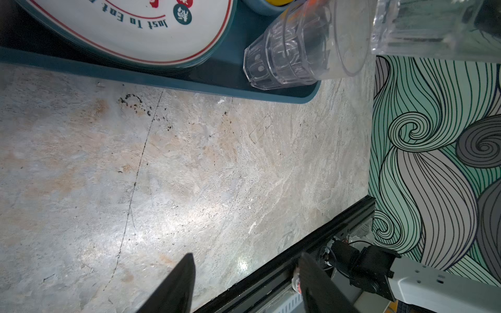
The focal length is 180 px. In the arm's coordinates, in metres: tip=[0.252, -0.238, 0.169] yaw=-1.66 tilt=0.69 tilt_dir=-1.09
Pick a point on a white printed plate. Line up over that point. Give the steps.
White printed plate: pixel (150, 34)
Spot straight below the gripper: (172, 191)
Gap right in the picture ≈ -0.020 m
Gap up in the picture ≈ 0.156 m
Picture right, in the arm's axes = (cos(yaw), sin(yaw)) = (cos(-1.66), sin(-1.66)) = (-0.089, -0.996)
Picture up, in the arm's axes = (-sin(yaw), cos(yaw)) = (0.996, -0.089)
Move = gap right × picture right + gap up × picture up = -0.020 × (-0.089, -0.996) + 0.156 × (0.996, -0.089) = (0.157, 0.006) m
New position = tip + move = (0.252, -0.238) + (0.157, 0.006) = (0.409, -0.232) m
Distance to move = √(0.157² + 0.006²) = 0.157 m
Lined up already (within 0.02 m)? 0.157 ≥ 0.02, so no
